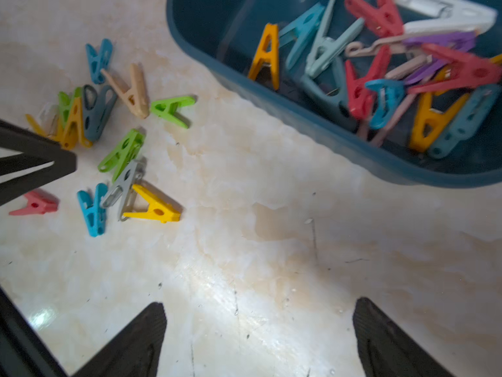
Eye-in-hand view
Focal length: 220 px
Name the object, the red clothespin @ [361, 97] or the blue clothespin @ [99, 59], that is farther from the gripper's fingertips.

the blue clothespin

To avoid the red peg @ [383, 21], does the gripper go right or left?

left

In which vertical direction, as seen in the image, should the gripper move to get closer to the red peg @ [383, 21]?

up

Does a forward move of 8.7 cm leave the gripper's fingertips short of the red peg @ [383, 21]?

yes

